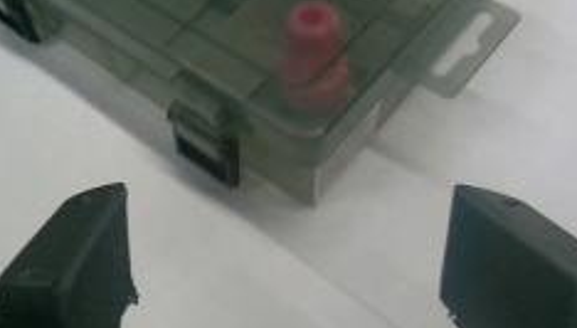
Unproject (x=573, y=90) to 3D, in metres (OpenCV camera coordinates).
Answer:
(0.104, -0.027, 0.209)

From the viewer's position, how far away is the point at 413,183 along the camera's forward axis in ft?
0.623

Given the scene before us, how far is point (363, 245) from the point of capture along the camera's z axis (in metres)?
0.178

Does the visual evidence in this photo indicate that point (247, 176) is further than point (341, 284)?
Yes

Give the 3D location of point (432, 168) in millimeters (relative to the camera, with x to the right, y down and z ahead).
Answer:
(50, 2, 193)

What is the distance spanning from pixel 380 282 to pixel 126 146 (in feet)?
0.348

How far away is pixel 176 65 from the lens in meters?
0.163

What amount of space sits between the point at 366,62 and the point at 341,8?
0.145ft

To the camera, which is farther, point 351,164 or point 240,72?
point 351,164

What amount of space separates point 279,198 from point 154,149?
0.174 ft

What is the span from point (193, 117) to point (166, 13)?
0.116 ft

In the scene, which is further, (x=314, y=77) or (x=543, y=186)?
(x=543, y=186)

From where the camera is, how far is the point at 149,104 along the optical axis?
21.2 cm

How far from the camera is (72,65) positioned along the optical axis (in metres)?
0.226

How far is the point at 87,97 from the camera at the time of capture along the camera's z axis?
0.216 meters

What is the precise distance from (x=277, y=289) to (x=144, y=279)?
4.5 centimetres

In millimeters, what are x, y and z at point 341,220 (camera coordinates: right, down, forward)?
(18, 19, 183)

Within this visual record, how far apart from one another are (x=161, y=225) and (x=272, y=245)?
0.040 m

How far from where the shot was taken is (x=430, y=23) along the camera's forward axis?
170 mm

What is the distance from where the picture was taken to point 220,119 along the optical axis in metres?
0.162

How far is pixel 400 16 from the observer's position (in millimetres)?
168
